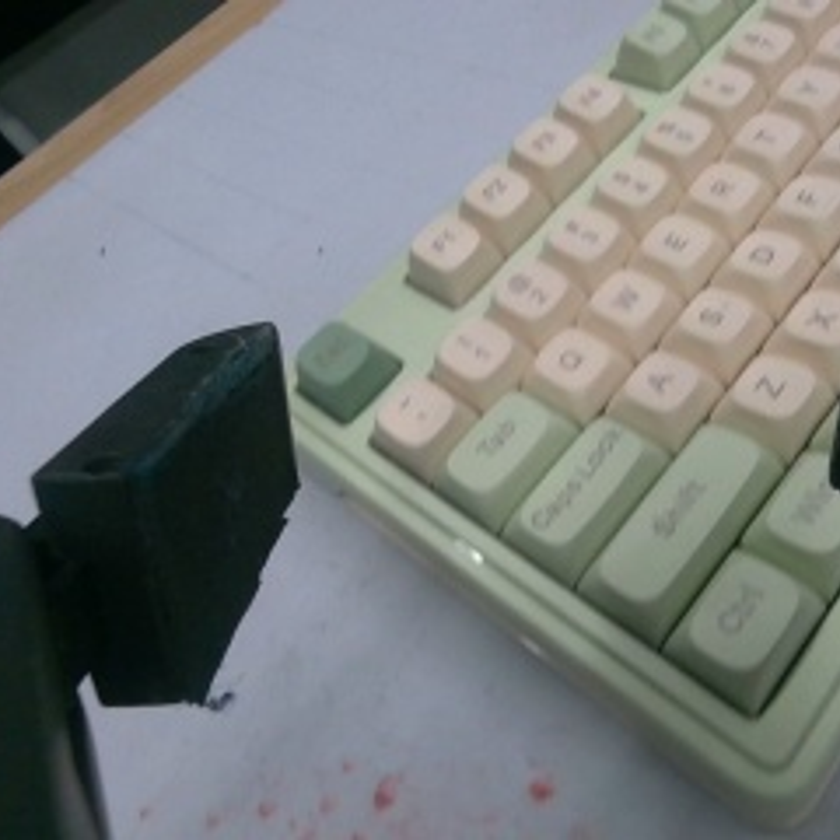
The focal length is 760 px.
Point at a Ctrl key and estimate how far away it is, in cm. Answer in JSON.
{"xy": [750, 621], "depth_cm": 12.1}
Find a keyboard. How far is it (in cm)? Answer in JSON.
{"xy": [817, 166], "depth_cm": 17.3}
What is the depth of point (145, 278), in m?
0.279
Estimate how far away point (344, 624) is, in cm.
17.5
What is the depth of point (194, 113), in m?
0.340
